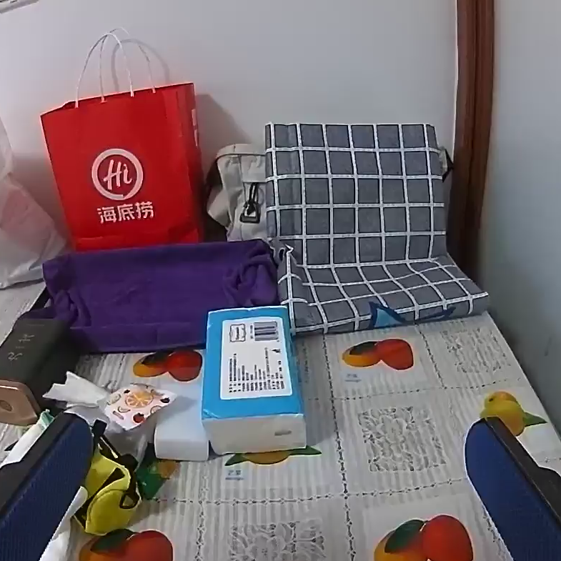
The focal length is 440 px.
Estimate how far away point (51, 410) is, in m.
0.426
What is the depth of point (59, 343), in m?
0.461
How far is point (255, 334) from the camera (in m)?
0.450
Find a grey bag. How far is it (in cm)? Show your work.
Pixel: (236, 181)
Edges: (235, 144), (238, 240)
Span in the image = sqrt((238 - 235)^2 + (240 - 144)^2) = 96 px
Physical span ≈ 15.1 cm
Distance = focal length * physical span / span in the image = 440 * 15.1 / 96 = 69.2 cm
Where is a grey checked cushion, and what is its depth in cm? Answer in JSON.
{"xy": [355, 197], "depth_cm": 61.8}
